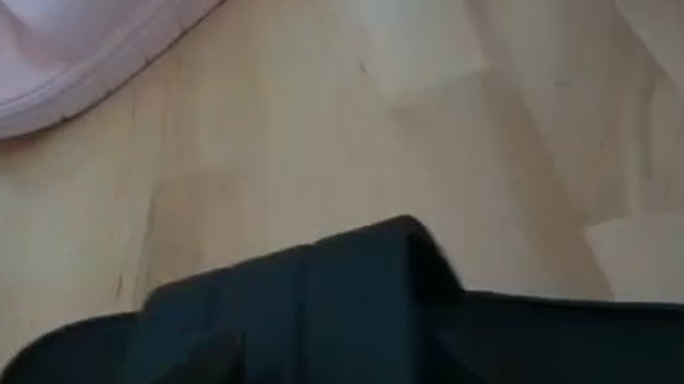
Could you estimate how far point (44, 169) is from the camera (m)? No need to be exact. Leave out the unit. 0.27
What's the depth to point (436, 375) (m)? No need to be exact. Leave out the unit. 0.10
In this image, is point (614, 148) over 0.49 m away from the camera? no
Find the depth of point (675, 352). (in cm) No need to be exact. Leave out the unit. 15
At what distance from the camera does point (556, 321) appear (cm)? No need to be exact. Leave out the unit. 16
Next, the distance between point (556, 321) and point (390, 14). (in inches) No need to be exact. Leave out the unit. 7
